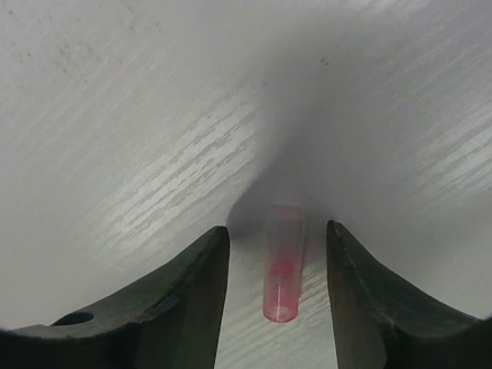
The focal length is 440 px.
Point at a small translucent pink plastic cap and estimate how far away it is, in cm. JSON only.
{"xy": [282, 277], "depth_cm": 15.7}
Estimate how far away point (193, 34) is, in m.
0.138
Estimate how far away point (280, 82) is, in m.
0.140
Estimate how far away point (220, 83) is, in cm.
14.2
